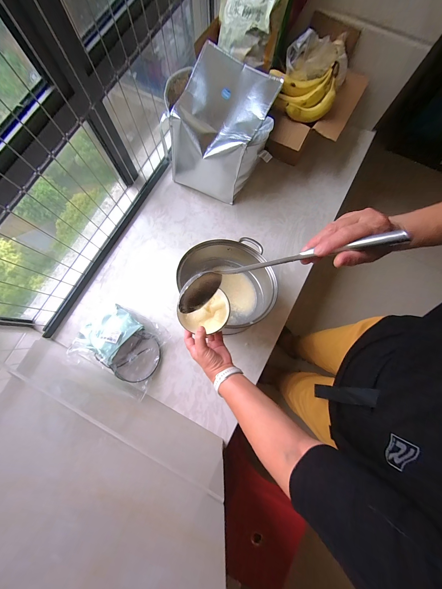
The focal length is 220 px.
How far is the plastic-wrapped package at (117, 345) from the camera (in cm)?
74.0
